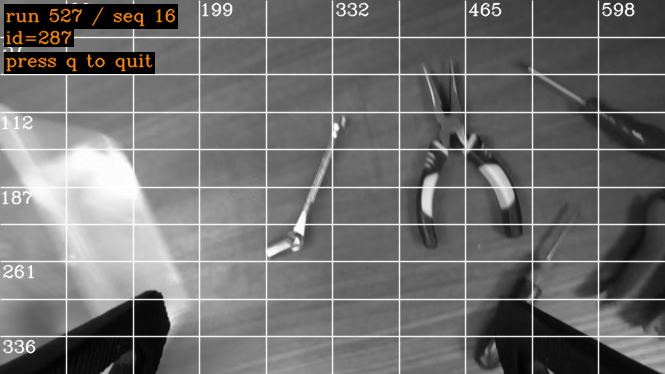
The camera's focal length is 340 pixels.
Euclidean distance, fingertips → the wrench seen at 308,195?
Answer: 0.22 meters
